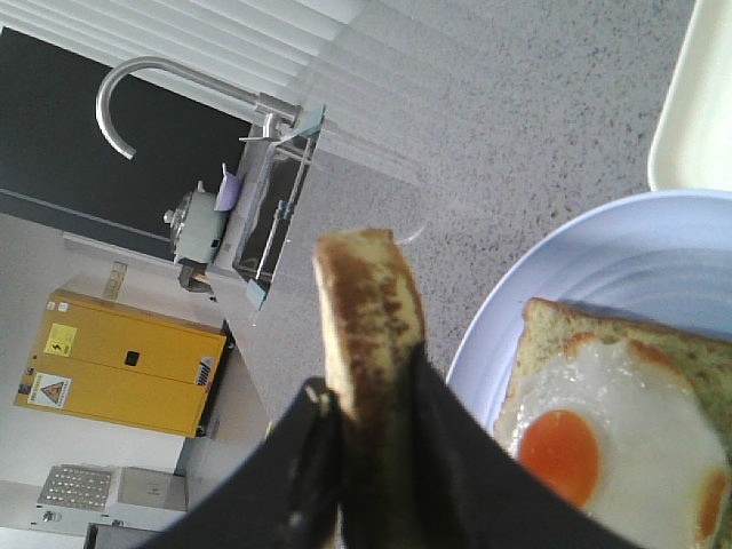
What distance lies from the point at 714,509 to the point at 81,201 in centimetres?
218.1

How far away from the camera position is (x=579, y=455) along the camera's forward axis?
0.206 metres

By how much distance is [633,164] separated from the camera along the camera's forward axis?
0.255 metres

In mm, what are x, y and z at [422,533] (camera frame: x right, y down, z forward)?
(10, 47, 98)

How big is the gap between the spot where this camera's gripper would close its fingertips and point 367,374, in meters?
0.021

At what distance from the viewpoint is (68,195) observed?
6.589ft

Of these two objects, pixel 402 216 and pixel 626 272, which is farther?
pixel 402 216

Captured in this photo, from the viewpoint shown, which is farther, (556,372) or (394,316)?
(556,372)

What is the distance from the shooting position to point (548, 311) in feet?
0.839

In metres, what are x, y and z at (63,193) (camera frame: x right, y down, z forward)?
(-1.055, -0.237, 2.004)

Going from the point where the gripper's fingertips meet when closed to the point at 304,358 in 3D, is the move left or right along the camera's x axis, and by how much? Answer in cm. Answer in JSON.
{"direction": "left", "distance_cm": 7.0}

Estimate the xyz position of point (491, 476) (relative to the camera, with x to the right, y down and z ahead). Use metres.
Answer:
(0.017, 0.029, 0.075)

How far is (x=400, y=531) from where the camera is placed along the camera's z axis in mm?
96

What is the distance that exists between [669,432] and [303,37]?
3.734 feet

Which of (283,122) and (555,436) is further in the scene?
(283,122)

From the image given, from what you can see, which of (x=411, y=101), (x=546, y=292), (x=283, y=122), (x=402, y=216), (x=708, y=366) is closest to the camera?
(x=708, y=366)

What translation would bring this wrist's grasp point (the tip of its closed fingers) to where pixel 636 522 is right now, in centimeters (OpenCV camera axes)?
(8.4, 5.1, 6.5)

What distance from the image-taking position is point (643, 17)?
0.922 feet

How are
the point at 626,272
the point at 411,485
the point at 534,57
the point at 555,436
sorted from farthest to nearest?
the point at 534,57 > the point at 626,272 > the point at 555,436 > the point at 411,485

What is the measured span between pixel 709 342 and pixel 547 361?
6.7 centimetres

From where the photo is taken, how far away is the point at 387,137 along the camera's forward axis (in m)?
0.594

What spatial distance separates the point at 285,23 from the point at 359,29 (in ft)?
0.914

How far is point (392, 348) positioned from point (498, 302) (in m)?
0.191

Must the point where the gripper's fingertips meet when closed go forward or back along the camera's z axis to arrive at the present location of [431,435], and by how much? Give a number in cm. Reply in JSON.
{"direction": "back", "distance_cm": 2.9}

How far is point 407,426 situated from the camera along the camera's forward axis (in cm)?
9.9

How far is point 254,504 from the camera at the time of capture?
7.0 centimetres

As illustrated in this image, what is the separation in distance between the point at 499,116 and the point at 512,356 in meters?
0.175
